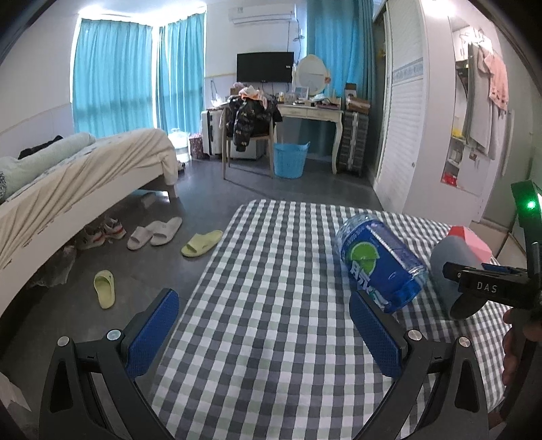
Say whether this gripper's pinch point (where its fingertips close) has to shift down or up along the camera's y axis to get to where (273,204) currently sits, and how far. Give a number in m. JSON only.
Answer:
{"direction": "up", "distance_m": 0.086}

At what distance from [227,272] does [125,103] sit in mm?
3364

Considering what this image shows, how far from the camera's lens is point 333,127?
2131 mm

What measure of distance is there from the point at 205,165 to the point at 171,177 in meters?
0.975

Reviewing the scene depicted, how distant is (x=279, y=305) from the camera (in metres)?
0.207

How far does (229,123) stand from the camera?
1560mm

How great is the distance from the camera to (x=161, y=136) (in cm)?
124.7

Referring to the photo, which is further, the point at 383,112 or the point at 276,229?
the point at 383,112

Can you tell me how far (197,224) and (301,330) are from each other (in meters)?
1.208

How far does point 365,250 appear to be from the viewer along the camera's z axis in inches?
7.98

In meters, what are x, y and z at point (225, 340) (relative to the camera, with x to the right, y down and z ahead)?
(-0.036, 0.099, 0.172)

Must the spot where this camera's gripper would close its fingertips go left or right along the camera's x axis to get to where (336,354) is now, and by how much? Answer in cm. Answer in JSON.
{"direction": "right", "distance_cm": 6.7}

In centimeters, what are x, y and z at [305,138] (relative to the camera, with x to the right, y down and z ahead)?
(52.2, -118.1, 241.8)

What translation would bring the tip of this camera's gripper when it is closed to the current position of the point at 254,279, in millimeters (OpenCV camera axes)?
(-11, 20, 106)

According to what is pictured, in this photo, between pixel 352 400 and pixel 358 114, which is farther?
pixel 358 114

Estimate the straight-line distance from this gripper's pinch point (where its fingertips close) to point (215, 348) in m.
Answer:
0.089

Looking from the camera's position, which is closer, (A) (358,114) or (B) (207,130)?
(A) (358,114)

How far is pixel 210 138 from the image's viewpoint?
2.439m

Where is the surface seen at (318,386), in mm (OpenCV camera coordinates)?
(45, 128, 134)

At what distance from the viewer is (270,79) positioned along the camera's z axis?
2.100 m

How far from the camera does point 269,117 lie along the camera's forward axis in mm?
1581

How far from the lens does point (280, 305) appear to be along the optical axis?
207mm

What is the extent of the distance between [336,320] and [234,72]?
10.018ft

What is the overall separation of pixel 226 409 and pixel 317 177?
83.62 inches

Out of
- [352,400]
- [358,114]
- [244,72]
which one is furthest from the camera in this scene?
[244,72]

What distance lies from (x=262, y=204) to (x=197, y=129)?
123.61 inches

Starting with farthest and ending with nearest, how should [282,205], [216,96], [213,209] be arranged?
[216,96], [213,209], [282,205]
